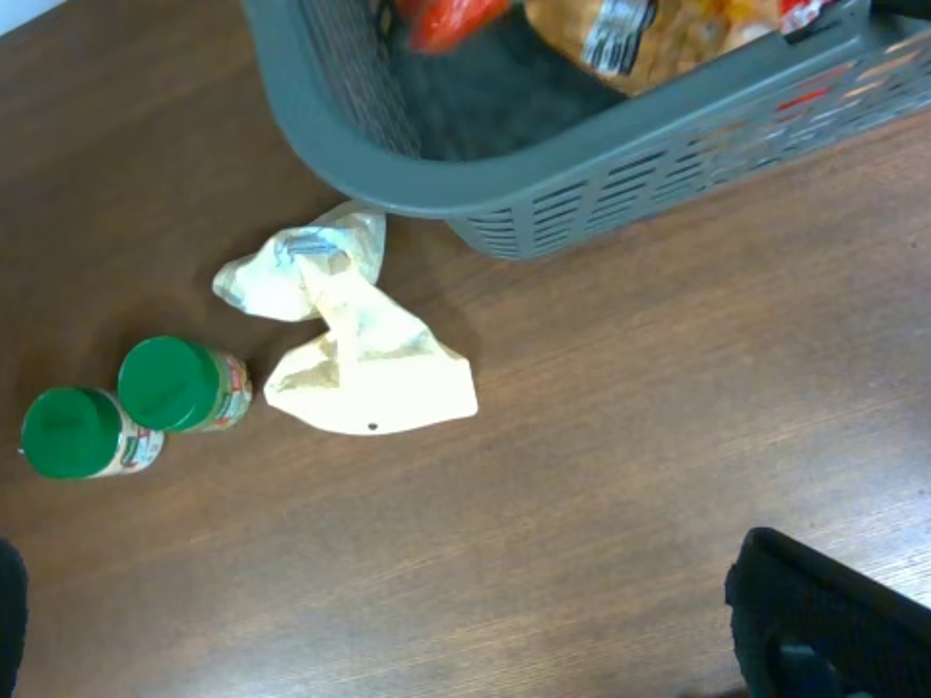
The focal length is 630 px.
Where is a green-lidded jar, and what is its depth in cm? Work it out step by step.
Location: (185, 388)
Opposite edges: (121, 372), (249, 404)
Size in the image = √((249 − 121)² + (404 − 372)²) = 132 px
Physical size ≈ 9.6 cm
Depth = focal length × physical size ÷ size in the image = 630 × 9.6 ÷ 132 = 45.8 cm
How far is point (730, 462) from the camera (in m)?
0.429
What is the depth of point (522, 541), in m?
0.452
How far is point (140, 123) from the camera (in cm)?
56.6
